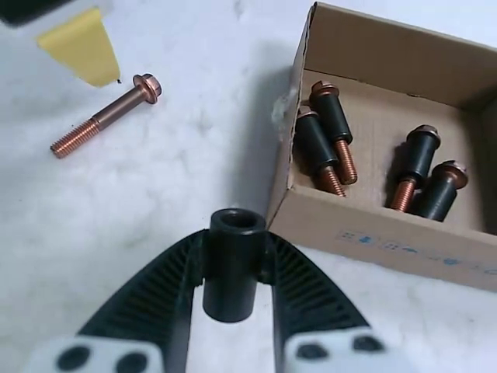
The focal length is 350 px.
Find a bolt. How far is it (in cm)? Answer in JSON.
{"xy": [105, 116], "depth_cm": 20.2}
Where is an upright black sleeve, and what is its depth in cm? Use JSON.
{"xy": [232, 267], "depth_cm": 11.9}
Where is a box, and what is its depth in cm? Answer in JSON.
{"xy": [373, 226], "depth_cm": 15.8}
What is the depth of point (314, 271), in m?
0.11
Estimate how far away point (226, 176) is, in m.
0.20
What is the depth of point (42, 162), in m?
0.19
